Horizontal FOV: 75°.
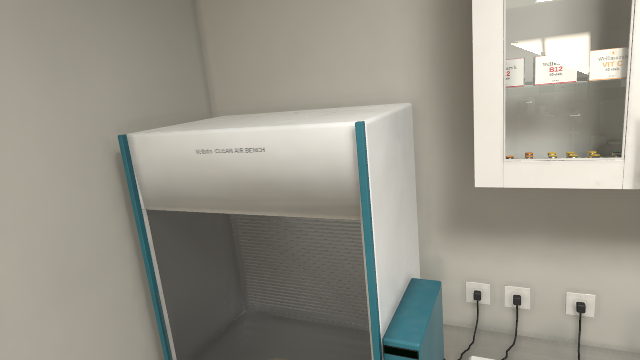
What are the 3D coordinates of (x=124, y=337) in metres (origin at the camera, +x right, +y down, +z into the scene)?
(-0.665, 0.536, 1.418)

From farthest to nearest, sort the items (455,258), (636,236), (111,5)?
(455,258)
(111,5)
(636,236)

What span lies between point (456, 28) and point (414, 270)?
81.0 centimetres

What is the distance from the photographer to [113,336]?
1.38 m

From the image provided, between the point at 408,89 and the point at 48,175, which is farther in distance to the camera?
the point at 408,89

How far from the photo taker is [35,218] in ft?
3.78

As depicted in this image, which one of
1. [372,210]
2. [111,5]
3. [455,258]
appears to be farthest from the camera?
[455,258]

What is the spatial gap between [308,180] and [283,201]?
9.9 centimetres

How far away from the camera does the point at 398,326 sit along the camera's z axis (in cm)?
111.7

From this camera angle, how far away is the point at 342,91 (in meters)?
1.55

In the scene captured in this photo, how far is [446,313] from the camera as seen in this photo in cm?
160.0

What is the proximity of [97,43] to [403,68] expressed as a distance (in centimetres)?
100.0

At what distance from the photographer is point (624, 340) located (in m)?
1.36

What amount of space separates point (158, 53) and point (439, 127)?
105.6cm

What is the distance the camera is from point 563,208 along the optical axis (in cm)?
134.1

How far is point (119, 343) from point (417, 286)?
3.306 feet

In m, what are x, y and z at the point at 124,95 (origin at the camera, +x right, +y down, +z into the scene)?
(-0.662, -0.286, 1.411)

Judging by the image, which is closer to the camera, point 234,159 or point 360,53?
point 234,159

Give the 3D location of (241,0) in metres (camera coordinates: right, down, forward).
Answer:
(-0.306, -0.701, 1.627)

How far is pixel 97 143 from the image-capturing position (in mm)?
1321

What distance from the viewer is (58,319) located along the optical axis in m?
1.21

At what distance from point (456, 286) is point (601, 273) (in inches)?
18.15

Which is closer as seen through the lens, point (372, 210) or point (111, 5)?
point (372, 210)
